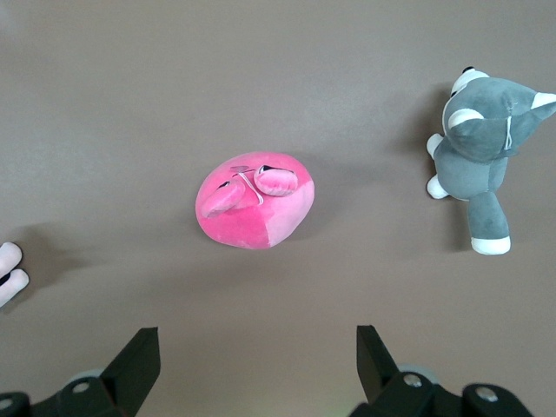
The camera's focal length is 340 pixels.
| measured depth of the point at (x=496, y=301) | 0.62 metres |
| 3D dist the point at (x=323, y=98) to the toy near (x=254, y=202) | 0.25 metres |
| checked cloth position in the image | not in this picture |
